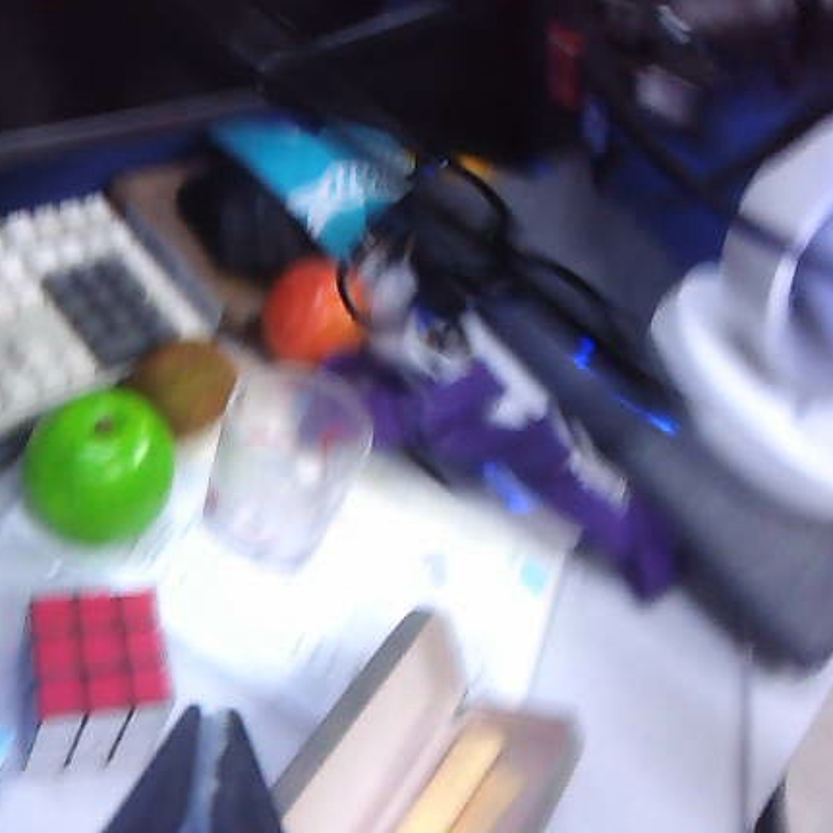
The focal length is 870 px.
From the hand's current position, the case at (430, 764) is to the right.
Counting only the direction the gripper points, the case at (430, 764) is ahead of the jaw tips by 21.8 centimetres.
